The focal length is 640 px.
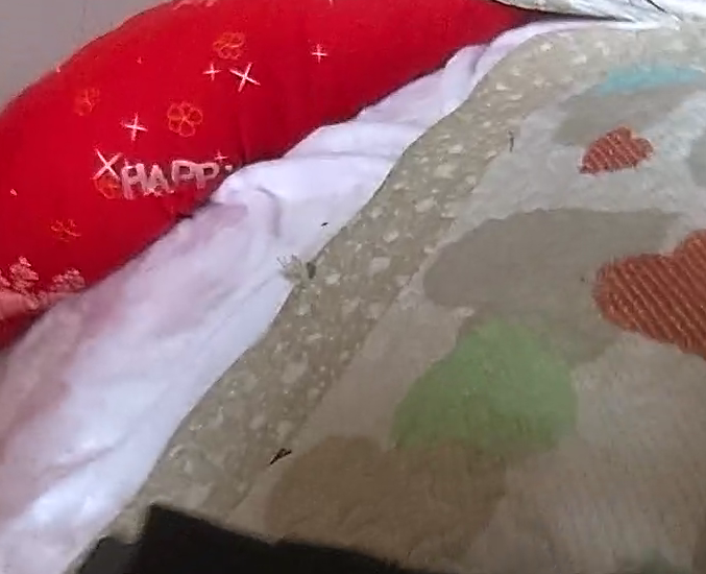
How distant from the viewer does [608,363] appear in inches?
10.65

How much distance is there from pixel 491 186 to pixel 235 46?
0.359 m

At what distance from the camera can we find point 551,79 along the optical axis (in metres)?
0.494

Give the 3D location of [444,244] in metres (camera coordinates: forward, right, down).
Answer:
(0.409, 0.058, -0.028)

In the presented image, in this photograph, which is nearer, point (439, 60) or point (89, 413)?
point (89, 413)

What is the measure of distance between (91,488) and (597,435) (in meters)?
0.352

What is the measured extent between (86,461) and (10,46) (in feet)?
4.092

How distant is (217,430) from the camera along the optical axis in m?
0.390

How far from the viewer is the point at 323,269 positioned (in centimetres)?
46.2

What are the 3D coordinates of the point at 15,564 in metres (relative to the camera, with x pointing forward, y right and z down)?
(0.398, -0.254, 0.195)

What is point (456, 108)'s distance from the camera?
0.542m

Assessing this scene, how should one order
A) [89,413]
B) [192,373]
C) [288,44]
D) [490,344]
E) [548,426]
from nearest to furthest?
[548,426], [490,344], [192,373], [89,413], [288,44]

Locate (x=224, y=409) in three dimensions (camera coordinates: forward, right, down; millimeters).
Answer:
(403, -83, 78)

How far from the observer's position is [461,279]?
1.227 ft

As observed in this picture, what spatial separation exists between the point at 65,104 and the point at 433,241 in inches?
19.68

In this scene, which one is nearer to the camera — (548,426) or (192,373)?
(548,426)

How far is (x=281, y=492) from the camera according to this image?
322 mm

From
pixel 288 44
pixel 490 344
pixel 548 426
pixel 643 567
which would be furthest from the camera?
pixel 288 44

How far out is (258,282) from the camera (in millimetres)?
500

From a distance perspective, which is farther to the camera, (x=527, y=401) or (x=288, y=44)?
(x=288, y=44)

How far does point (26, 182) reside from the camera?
26.76 inches

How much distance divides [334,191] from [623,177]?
0.857 ft

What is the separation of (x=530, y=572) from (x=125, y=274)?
64.5 centimetres
